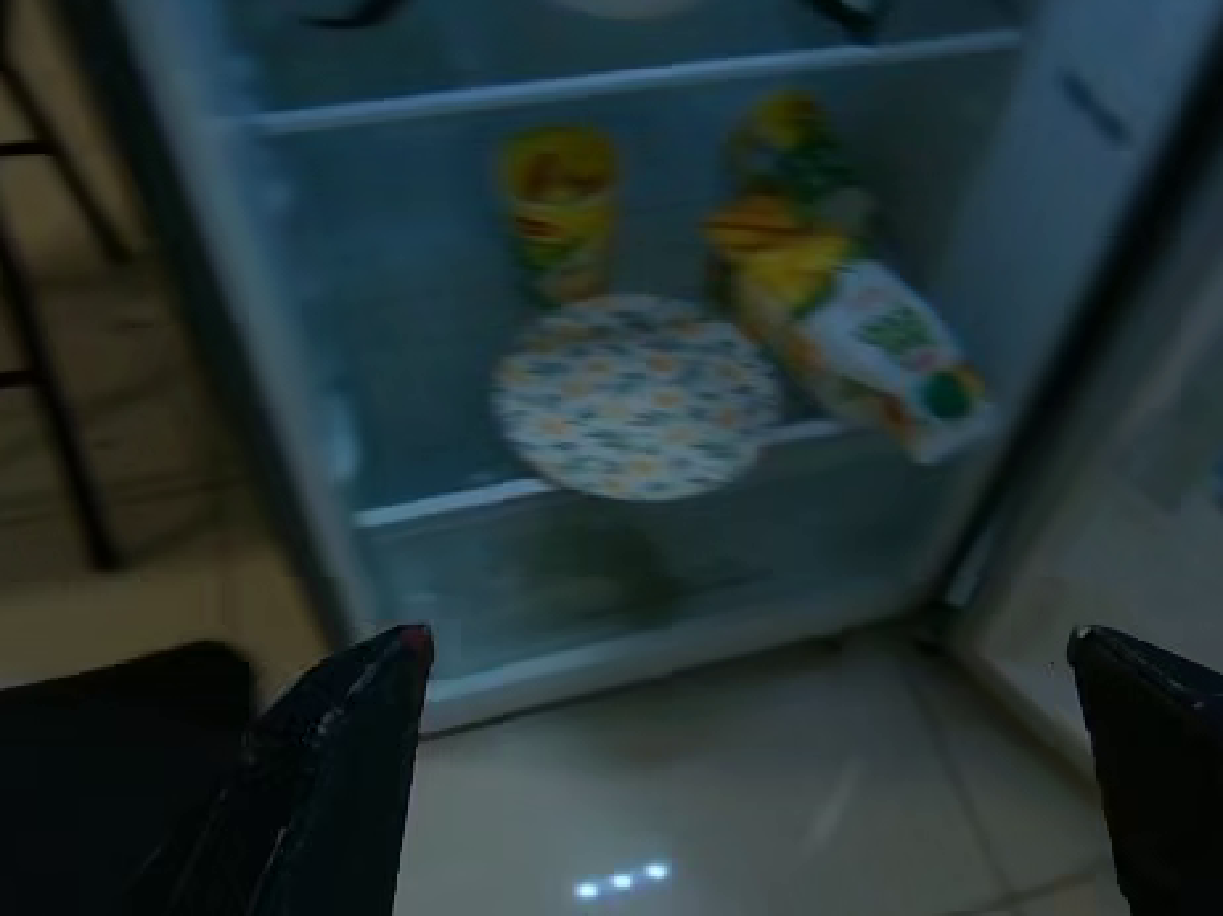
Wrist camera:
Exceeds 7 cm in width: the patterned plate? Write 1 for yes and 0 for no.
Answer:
1
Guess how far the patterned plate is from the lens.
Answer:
57.0 cm
